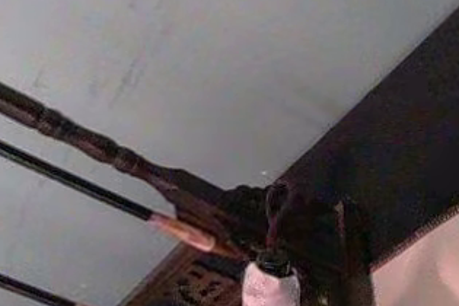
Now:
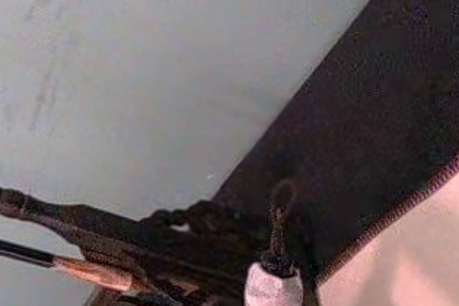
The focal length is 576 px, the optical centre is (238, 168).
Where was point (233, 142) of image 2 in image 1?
[293, 141]
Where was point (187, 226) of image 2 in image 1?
[264, 202]
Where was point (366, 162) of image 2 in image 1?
[428, 165]
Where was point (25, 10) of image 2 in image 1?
out of view
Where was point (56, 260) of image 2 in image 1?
[154, 215]
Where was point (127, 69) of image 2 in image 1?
[210, 62]
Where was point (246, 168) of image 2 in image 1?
[303, 166]
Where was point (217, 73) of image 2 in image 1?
[291, 75]
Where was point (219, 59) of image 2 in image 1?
[294, 61]
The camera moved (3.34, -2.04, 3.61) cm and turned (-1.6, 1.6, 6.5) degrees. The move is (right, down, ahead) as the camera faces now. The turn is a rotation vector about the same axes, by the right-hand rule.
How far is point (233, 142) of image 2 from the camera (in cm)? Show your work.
Same point in image 1: (293, 141)
Lens distortion: small
Without the rotation = (293, 141) rotated by (1.6, -1.6, -6.5) degrees = (273, 120)
Shift in x = 273 − 233 = 40 px
Pixels from centre = 273 − 238 = 35 px
Depth = (focal length × move right − pixels from centre × move ahead) / shift = (576 × 3.34 − 35 × 3.61) / 40 = (1923.84 − 126.35) / 40 = 1797.49 / 40 = 44.9 cm
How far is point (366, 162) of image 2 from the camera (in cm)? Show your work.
Same point in image 1: (428, 165)
Lens distortion: small
Without the rotation = (428, 165) rotated by (1.6, -1.6, -6.5) degrees = (408, 129)
Shift in x = 408 − 366 = 42 px
Pixels from centre = 408 − 238 = 170 px
Depth = (focal length × move right − pixels from centre × move ahead) / shift = (576 × 3.34 − 170 × 3.61) / 42 = (1923.84 − 613.7) / 42 = 1310.14 / 42 = 31.2 cm
